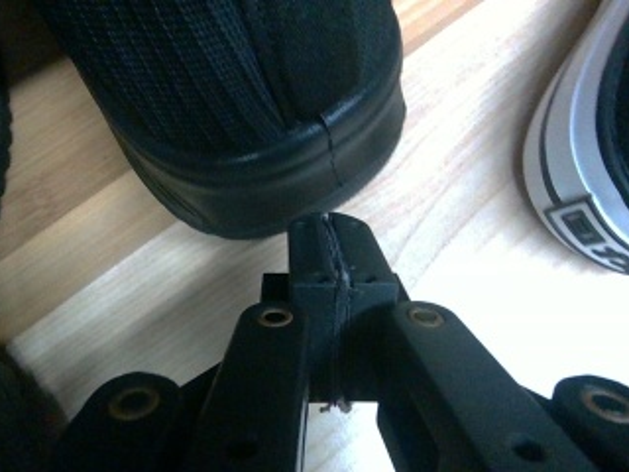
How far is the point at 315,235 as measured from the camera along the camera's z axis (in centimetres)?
9.3

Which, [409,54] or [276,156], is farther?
[409,54]

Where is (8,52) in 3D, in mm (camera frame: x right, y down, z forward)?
(-115, -70, 152)

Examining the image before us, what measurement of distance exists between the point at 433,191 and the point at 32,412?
0.147 m

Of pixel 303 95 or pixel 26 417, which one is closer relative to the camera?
pixel 303 95

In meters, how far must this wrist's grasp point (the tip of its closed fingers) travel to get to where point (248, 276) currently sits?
0.035

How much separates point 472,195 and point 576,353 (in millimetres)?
58

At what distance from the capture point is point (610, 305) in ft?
0.465

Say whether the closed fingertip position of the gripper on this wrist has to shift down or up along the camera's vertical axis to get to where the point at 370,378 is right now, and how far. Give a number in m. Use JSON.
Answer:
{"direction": "down", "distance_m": 0.021}

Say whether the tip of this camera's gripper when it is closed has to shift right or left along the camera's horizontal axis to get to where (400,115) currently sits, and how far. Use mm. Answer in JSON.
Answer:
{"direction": "right", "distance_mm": 22}

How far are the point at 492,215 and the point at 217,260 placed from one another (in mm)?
93

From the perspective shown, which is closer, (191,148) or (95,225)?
(191,148)

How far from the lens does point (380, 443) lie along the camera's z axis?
5.06 inches

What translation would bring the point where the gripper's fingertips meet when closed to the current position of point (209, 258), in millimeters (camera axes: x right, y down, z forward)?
(-37, 0, 26)

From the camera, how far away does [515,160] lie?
15.3 centimetres

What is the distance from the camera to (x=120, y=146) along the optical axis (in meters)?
0.134

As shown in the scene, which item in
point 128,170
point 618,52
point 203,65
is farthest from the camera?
point 128,170

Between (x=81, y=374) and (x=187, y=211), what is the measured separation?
0.211 ft

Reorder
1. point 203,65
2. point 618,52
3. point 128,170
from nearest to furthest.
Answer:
point 203,65 < point 618,52 < point 128,170

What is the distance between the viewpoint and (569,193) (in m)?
0.125

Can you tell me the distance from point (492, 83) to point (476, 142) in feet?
0.081

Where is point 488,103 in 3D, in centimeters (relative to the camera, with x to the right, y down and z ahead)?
(6.2, -4.8, 15.8)

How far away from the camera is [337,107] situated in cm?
9.2

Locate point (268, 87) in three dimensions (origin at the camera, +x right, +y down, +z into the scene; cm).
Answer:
(-0.9, -2.8, 8.1)

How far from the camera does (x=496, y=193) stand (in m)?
0.149

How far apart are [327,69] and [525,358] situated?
0.354ft

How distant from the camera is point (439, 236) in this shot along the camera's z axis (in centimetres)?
14.5
